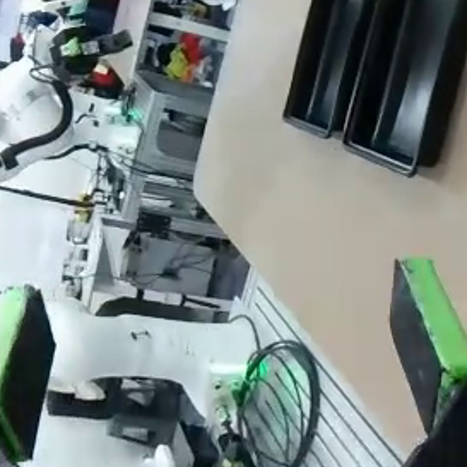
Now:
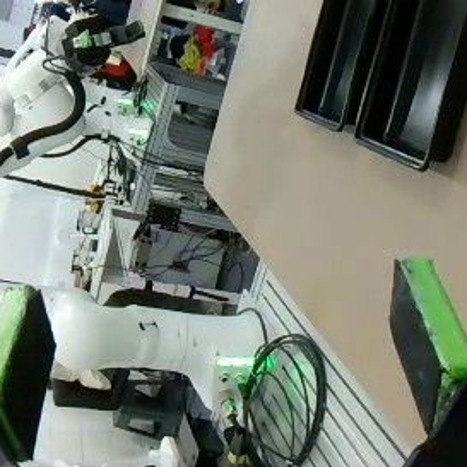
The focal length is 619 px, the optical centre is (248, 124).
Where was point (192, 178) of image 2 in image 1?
[181, 186]
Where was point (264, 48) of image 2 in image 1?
[251, 56]
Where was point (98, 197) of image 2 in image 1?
[87, 206]
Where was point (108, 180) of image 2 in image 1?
[97, 189]
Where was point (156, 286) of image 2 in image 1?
[147, 294]
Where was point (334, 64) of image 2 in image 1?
[321, 71]
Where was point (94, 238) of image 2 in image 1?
[85, 248]
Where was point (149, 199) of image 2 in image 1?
[139, 207]
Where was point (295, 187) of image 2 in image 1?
[284, 194]
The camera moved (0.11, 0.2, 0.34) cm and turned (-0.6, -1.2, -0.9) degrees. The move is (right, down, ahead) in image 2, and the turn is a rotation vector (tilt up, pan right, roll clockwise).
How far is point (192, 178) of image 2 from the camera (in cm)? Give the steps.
In image 1: (181, 186)
Lens distortion: small
Without the rotation = (181, 186) rotated by (0.6, 1.2, 0.9) degrees = (193, 178)
Parallax in x = 193 - 192 = 1 px, too small to triangulate
Depth by eye ≈ 289.7 cm
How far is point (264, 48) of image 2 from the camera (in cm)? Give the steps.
In image 1: (251, 56)
Lens distortion: small
Without the rotation = (251, 56) rotated by (0.6, 1.2, 0.9) degrees = (265, 50)
Parallax in y = 50 - 48 = 2 px, too small to triangulate
Depth by eye ≈ 104.5 cm
